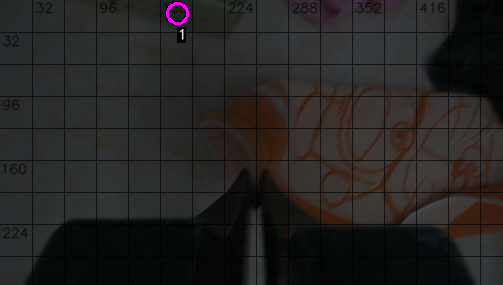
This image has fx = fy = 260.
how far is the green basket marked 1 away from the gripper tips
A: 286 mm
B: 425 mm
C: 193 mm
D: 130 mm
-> C
